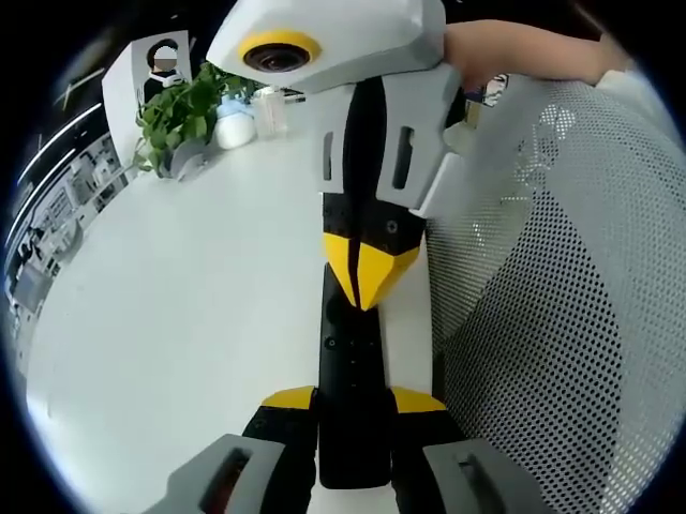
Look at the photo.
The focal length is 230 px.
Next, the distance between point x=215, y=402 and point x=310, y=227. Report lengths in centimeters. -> 18.9 centimeters
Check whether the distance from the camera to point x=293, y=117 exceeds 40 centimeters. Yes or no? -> Yes
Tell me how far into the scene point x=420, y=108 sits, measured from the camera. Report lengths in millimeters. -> 71 millimeters
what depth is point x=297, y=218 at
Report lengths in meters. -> 0.245 meters
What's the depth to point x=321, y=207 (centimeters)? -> 25.9 centimeters
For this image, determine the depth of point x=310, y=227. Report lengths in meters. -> 0.234 meters
